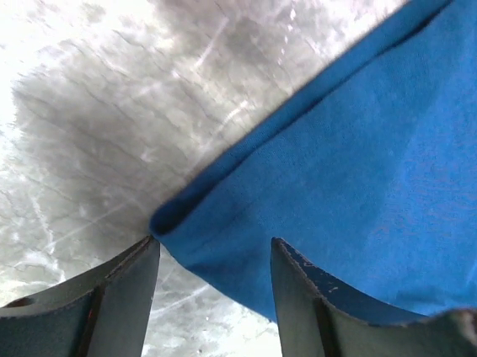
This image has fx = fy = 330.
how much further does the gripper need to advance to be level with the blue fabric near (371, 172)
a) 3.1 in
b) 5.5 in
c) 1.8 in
c) 1.8 in
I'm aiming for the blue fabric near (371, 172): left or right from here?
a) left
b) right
b) right
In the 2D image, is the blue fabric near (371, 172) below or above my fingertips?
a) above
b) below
a) above
